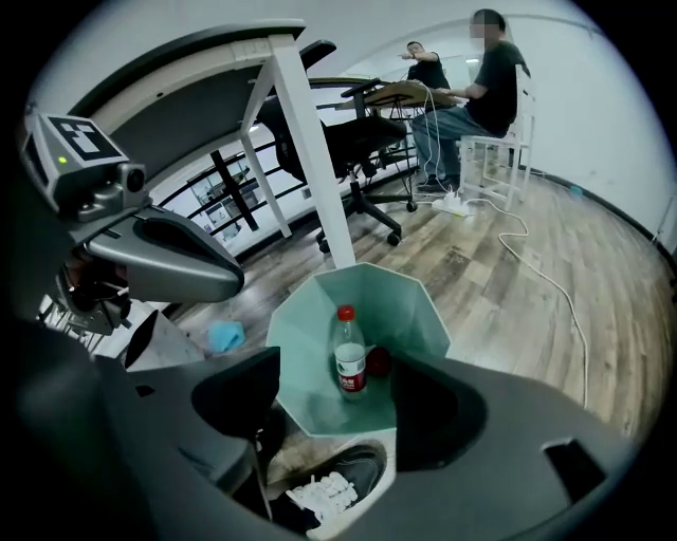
Compared with the point at <321, 344>, is the teal bin at <307, 360> closer to the camera? Write 1 for yes and 0 for no.
1
The point at <248, 167> — depth in cm? Just the number.
82.6
how far is it the teal bin at <307, 360> to the plastic bottle at <349, 353>
In cm, please. Just the number.
7.9
Estimate the depth separation of the point at <408, 213> relative to the plastic bottle at <349, 353>. In cm, please. Just the number.
63.0
How far away does the point at <280, 323> sit from the point where this was shot in cm? Just the number.
22.1
Estimate depth: the point at <397, 319>. In cm, please. Just the number.
27.0
Please tell me the depth of the point at <428, 221> as seen from the camera. In cm, please. Just the number.
76.5
distance from camera to the point at <396, 138> in cm? Just the number.
45.3
